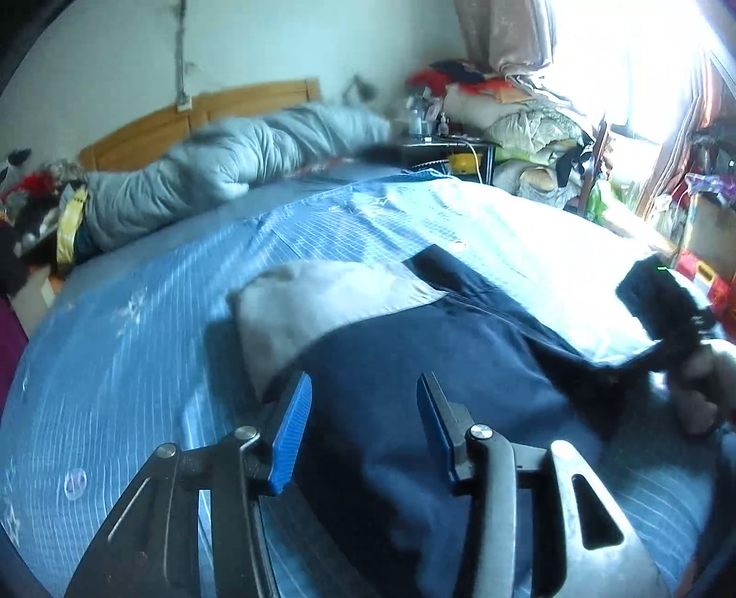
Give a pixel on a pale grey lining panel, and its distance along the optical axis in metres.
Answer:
(318, 299), 0.247 metres

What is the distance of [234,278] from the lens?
360 mm

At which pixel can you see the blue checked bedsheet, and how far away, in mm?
(137, 349), 257 mm

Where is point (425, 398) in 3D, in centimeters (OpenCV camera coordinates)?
(2.2, 3.5, 9.8)

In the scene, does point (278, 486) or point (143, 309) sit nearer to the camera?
point (278, 486)

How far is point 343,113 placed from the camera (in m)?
1.019

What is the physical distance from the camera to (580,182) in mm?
1048

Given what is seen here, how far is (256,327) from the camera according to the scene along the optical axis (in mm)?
240

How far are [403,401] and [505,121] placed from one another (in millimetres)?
1704

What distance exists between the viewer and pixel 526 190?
123.1cm

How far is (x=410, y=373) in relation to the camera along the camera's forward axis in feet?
0.612

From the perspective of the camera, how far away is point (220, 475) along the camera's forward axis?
0.056 meters

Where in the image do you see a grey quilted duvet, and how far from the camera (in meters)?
(207, 183), 0.761 meters

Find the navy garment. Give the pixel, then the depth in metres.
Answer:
(414, 368), 0.190 metres

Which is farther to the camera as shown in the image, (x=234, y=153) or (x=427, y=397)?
(x=234, y=153)

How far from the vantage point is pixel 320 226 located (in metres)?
0.485

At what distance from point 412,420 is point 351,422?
0.037 meters

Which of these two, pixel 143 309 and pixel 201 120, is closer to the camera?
pixel 143 309

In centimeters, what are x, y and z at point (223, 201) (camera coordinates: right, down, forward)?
(-47.1, -33.6, 79.8)

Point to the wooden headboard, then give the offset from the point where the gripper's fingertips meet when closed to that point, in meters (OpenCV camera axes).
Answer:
(183,120), offset (-0.969, -1.008, 0.884)

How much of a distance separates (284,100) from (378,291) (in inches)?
63.49

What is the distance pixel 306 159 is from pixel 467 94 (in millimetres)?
1165
